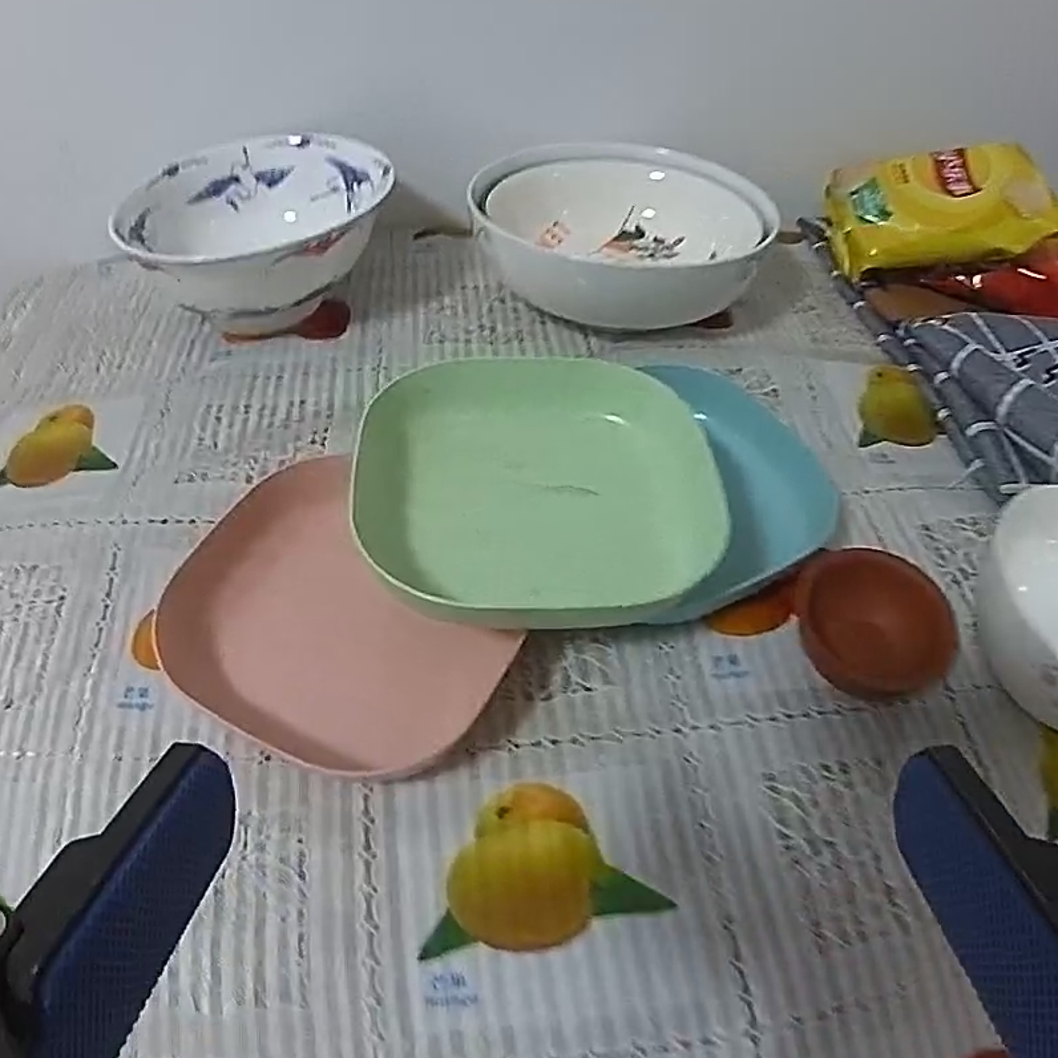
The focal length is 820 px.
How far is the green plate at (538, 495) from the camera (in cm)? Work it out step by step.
Actual span ≈ 14.5 cm
Edge pixels: (351, 493), (723, 493)
Span in the image = 723 - 351 = 372 px
Depth = focal length · actual span / span in the image = 820 · 14.5 / 372 = 32.0 cm
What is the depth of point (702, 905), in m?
0.263
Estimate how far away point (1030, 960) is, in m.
0.070
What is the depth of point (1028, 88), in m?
0.554
